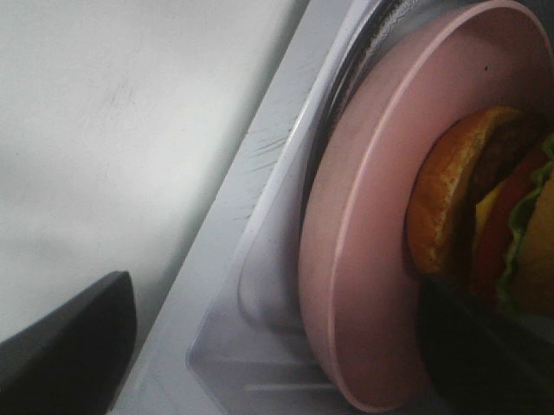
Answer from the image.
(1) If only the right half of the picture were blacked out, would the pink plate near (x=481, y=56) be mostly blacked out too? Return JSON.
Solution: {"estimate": "yes"}
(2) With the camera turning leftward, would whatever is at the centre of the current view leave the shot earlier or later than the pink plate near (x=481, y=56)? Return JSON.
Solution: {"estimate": "later"}
